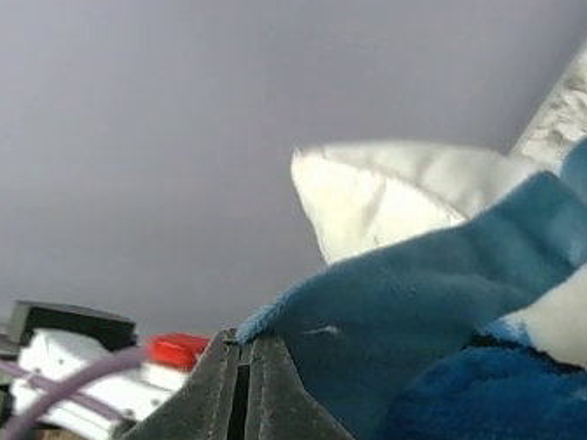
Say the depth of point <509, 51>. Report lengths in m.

It's about 0.723 metres away.

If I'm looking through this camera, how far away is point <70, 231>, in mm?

Roughly 804 millimetres from the viewpoint.

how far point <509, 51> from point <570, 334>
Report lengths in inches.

Straight line: 22.8 inches.

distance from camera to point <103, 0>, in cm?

I'd say 65.3 centimetres.

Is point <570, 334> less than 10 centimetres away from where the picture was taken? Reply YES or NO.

NO

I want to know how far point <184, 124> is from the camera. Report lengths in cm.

I'd say 73.9 centimetres.

